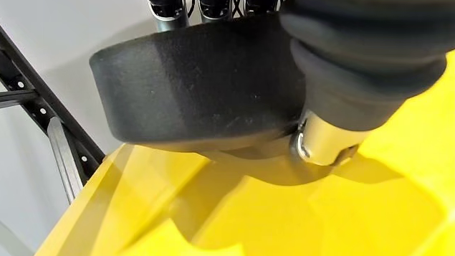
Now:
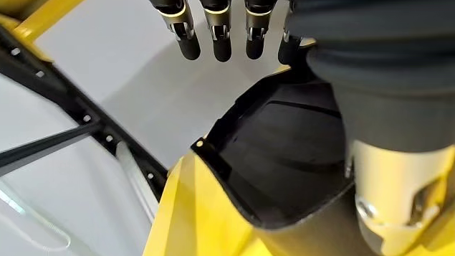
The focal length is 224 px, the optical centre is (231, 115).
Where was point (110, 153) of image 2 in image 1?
[41, 128]
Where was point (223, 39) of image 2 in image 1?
moved
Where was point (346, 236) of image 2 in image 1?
moved
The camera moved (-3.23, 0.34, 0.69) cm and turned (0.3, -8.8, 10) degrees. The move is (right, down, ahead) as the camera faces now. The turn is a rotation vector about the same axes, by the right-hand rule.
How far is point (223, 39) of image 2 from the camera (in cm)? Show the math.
Match in image 1: it moved, so can't triangulate
Depth ≈ 19.7 cm
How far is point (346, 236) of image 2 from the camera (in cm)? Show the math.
Match in image 1: it moved, so can't triangulate
Depth ≈ 9.1 cm
